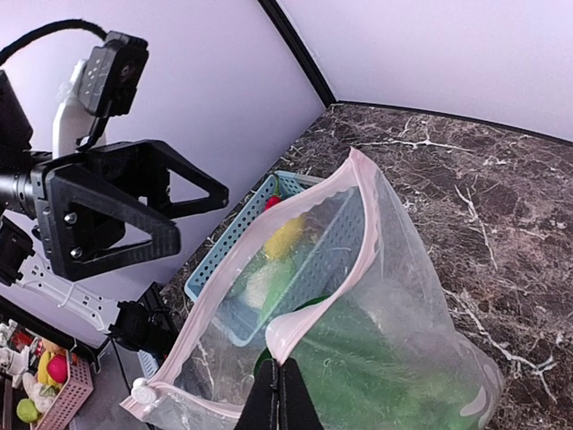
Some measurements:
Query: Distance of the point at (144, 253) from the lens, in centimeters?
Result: 15.0
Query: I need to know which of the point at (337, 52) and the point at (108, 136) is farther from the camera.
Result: point at (337, 52)
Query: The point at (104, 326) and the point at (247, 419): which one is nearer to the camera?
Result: point at (247, 419)
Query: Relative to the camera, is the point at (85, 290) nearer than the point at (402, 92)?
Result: yes
